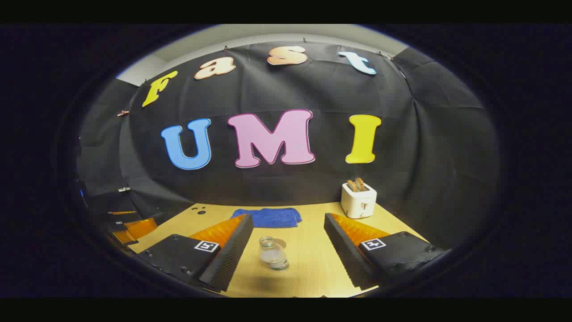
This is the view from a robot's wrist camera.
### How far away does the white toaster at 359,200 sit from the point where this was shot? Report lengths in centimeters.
57.3 cm

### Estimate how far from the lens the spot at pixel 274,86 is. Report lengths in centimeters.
58.6 cm

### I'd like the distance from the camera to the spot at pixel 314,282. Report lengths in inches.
12.0 in

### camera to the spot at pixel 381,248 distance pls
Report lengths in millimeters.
63 mm

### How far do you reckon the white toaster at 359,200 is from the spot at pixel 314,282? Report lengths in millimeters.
428 mm

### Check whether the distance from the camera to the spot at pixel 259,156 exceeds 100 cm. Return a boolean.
False

